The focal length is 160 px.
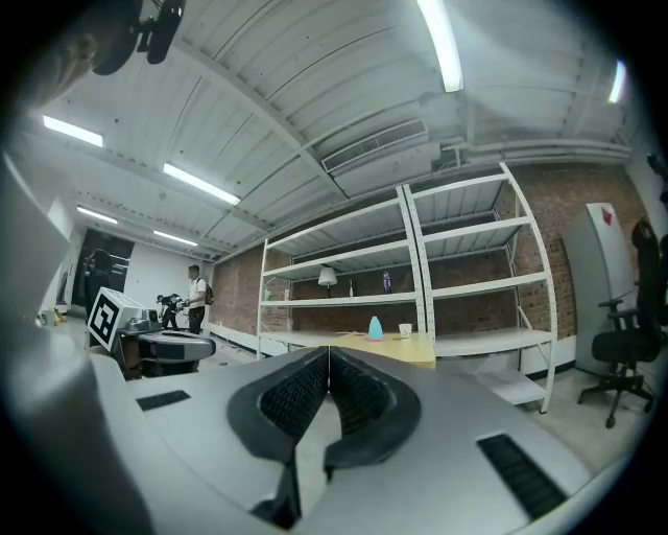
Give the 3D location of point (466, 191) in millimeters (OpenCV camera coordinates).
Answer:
(1181, -672, 1046)

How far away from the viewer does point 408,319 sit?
1.590 m

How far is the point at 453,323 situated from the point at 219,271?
6268 millimetres

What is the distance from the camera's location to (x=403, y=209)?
1.235m

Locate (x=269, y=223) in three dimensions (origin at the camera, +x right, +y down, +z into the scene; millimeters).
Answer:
(-1401, -1052, 3431)

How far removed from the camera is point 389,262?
172.6 cm

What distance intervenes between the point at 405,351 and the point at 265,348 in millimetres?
2876

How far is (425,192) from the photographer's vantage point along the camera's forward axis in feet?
3.798

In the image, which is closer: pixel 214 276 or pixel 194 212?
pixel 194 212

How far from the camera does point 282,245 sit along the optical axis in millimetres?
2156

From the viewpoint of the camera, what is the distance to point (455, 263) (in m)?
1.432

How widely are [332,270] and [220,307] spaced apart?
14.499 feet

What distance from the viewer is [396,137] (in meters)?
1.329

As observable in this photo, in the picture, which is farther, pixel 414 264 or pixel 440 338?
pixel 440 338

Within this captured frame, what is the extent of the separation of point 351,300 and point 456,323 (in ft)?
3.783

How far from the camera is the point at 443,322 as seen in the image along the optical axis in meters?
1.399

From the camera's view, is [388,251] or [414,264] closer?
[414,264]
